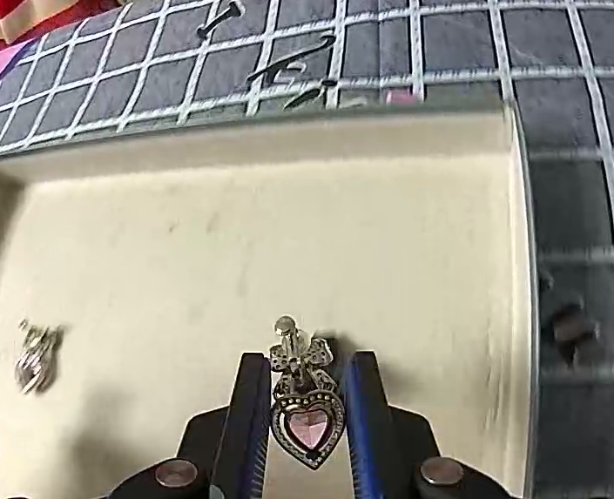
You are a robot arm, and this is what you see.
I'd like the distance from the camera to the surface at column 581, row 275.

17.6 centimeters from the camera.

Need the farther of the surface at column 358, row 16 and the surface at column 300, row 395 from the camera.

Probably the surface at column 358, row 16.

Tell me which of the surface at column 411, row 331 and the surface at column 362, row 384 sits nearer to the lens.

That would be the surface at column 362, row 384.

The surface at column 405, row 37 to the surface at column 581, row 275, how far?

~13.5 centimeters

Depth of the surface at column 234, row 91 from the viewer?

25.5 centimeters, roughly.

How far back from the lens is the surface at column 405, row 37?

23.6 centimeters or so.

